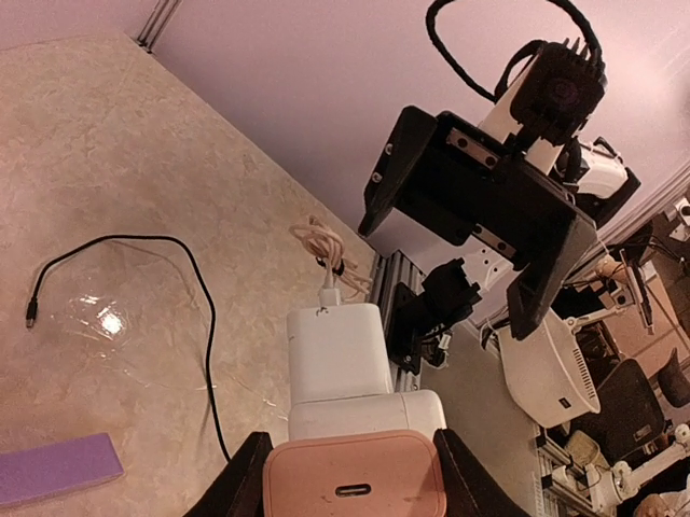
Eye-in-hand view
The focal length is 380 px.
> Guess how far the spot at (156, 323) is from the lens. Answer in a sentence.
The spot at (156, 323) sits about 33.7 cm away.
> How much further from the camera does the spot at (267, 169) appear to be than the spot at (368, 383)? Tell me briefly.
About 52.5 cm.
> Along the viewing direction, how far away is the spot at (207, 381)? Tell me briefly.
34.0 cm from the camera.
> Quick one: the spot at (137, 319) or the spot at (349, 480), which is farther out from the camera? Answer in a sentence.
The spot at (137, 319) is more distant.
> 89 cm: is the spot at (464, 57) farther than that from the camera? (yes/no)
No
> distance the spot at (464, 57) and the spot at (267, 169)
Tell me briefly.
About 40.9 cm apart.
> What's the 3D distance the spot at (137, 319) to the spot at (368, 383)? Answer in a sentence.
It comes to 27.9 cm.
